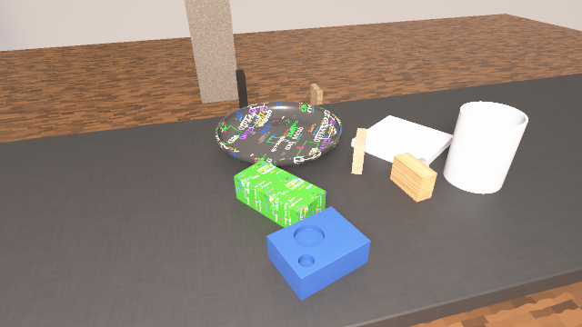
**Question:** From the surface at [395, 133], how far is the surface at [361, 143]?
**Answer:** 136 mm

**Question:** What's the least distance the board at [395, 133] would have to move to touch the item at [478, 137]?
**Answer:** 23 mm

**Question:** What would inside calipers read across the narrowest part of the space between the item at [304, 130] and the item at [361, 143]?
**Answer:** 28 mm

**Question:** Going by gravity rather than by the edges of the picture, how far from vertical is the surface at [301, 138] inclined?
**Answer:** 90°

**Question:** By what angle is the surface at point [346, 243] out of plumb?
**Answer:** 90°

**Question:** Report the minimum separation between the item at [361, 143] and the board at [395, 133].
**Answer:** 9 mm

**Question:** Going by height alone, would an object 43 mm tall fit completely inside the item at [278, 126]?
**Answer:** no

